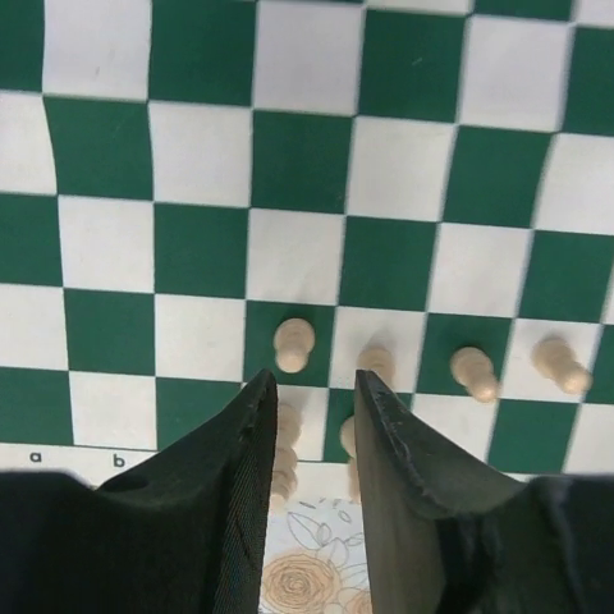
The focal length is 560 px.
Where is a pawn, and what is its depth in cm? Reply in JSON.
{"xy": [293, 338], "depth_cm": 22.1}
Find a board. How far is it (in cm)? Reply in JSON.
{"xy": [436, 175], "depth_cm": 21.0}
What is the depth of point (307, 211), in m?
0.214
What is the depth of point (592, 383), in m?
0.239
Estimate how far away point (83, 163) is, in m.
0.207
